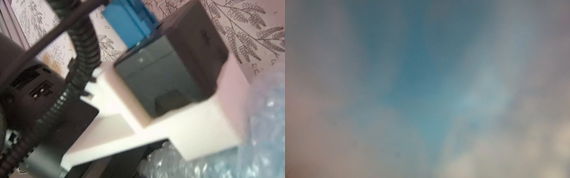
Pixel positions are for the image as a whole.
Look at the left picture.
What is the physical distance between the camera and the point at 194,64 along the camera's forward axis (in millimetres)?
73

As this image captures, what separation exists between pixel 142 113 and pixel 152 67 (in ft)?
0.065

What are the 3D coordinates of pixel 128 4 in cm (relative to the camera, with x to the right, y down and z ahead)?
(-0.4, -2.7, 8.3)

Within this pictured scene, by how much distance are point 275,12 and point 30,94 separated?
6.31 inches

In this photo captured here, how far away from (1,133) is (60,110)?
31 millimetres

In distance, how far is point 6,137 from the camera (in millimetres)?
135

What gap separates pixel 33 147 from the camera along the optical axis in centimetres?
12.8

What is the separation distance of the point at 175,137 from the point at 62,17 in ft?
0.176

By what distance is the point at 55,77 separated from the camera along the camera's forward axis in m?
0.154

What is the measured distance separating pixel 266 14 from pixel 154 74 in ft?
0.402

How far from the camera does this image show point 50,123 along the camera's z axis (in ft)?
0.419

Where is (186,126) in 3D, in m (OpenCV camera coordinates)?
(0.015, 0.012, 0.083)

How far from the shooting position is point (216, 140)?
8.1 centimetres

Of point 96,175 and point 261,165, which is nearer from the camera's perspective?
point 261,165

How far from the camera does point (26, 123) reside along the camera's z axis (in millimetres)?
135

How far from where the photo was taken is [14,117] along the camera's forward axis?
13.7 centimetres

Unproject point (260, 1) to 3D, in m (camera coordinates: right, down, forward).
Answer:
(0.083, -0.057, 0.162)

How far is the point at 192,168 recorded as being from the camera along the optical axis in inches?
3.81

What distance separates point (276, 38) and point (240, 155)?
10.8 centimetres

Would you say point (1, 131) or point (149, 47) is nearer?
point (149, 47)
